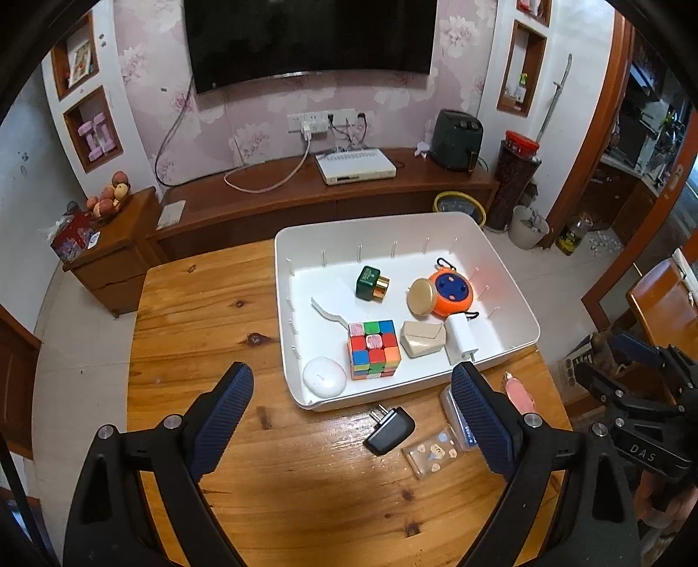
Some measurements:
**Question:** Compare the depth of point <357, 410> and point <492, 345>. Which is farther?
A: point <357, 410> B: point <492, 345>
**Answer:** B

**Question:** how far away is point <522, 121> from the camera in this shot
A: 112.1 cm B: 51.3 cm
**Answer:** A

**Question:** At what distance from the camera does point <144, 318> appear?
A: 71.3 cm B: 35.9 cm C: 18.0 cm
**Answer:** B

**Question:** Is point <265, 302> at a shallower depth than point <148, 126>?
A: Yes B: No
**Answer:** A

**Question:** How far off is point <517, 175> from whoever took this picture?
A: 112.0 cm B: 159.2 cm C: 55.4 cm D: 78.7 cm
**Answer:** A

